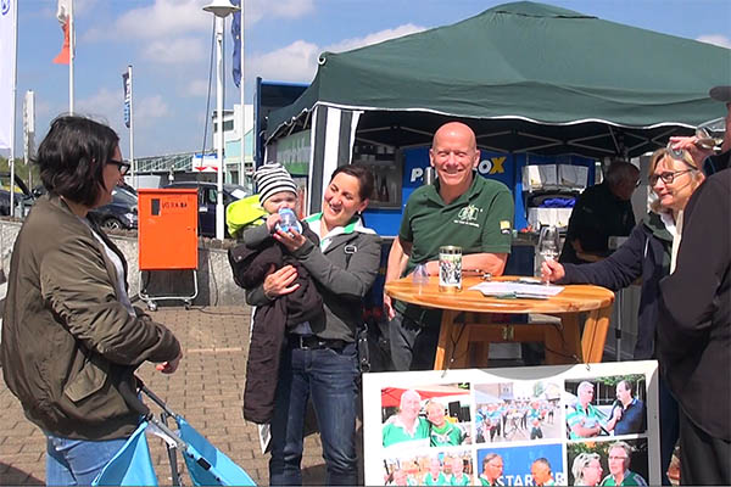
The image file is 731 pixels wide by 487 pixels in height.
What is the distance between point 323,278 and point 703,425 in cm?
140

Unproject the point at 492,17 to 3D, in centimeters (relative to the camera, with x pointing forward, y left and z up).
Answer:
(667, -120, 213)

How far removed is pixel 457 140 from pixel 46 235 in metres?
1.77

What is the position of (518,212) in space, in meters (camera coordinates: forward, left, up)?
(8.73, -1.88, 0.38)

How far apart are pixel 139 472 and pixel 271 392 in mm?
878

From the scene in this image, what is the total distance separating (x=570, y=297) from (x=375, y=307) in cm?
325

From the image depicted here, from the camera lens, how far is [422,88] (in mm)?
5113

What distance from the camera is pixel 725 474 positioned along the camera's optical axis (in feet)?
6.72

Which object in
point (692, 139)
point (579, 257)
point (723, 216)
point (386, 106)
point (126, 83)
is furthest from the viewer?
point (126, 83)

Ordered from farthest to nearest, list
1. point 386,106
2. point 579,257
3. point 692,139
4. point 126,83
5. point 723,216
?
1. point 126,83
2. point 579,257
3. point 386,106
4. point 692,139
5. point 723,216

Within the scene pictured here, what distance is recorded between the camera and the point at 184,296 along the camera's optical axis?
873 cm

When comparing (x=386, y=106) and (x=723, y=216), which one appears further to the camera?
(x=386, y=106)

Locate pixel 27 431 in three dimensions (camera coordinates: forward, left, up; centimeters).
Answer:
(449, 214, -119)

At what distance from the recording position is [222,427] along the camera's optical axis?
463 cm

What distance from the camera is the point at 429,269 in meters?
3.18

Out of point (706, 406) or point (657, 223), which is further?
point (657, 223)

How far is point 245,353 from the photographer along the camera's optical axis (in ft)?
21.8

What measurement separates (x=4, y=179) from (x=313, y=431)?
77.0ft

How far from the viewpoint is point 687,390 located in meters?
2.13

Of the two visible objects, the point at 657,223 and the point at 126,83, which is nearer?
the point at 657,223

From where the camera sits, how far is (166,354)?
2.22 metres

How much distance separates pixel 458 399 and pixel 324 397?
0.61m

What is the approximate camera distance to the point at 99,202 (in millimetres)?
2158
